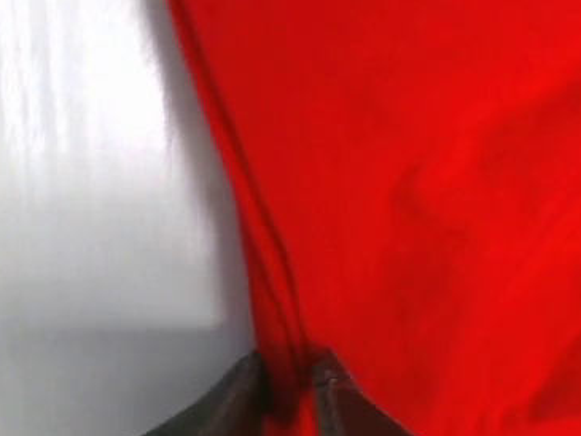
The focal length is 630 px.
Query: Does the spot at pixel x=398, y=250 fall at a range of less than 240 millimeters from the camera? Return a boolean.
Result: true
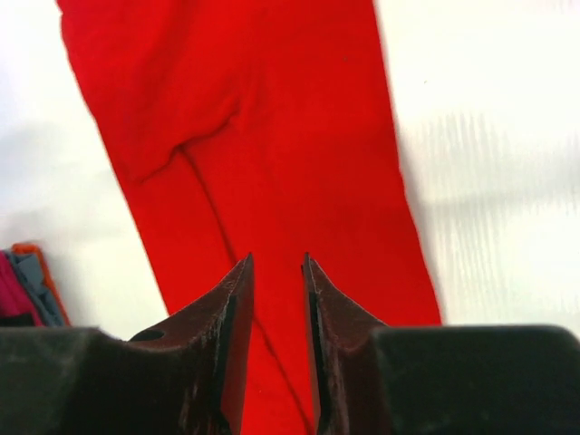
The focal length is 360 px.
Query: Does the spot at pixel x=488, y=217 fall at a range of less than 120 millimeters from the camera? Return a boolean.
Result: false
